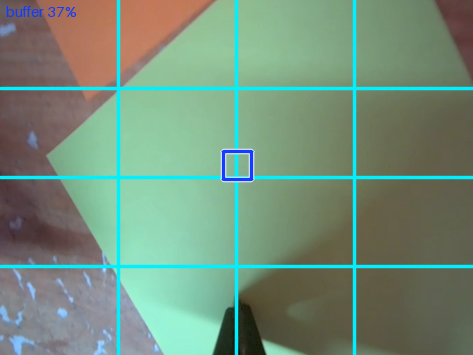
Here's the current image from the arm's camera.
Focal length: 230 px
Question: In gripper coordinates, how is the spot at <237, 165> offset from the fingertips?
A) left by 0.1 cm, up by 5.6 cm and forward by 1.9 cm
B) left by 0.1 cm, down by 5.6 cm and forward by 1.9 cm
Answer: A) left by 0.1 cm, up by 5.6 cm and forward by 1.9 cm

